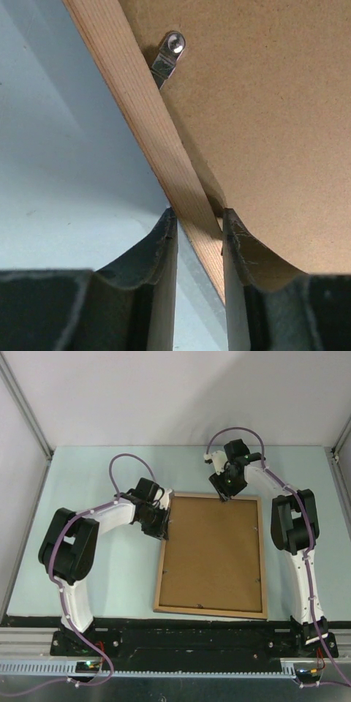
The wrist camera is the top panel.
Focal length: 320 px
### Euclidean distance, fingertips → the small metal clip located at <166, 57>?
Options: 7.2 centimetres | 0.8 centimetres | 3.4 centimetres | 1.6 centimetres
7.2 centimetres

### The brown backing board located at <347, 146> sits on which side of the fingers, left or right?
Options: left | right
right

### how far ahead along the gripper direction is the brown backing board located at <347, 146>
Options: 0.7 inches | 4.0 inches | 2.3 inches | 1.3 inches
1.3 inches

